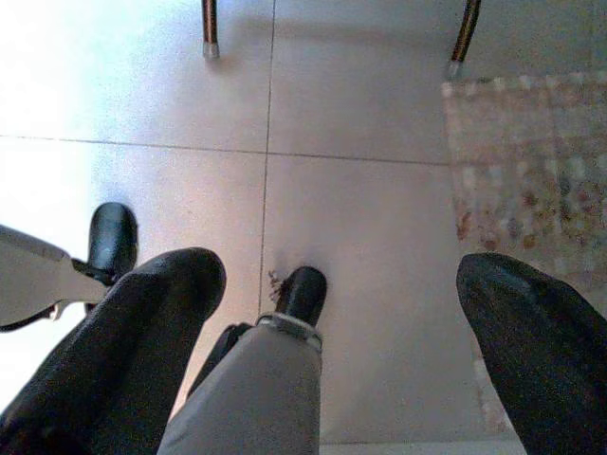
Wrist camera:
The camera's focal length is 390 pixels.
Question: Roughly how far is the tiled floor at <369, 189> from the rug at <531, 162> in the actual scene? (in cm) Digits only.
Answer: 30

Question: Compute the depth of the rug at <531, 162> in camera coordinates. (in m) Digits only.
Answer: 0.68

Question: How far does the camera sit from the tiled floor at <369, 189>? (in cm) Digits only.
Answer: 65

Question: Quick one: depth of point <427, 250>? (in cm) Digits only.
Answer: 66

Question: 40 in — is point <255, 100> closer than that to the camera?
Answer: Yes

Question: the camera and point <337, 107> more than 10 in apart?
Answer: Yes

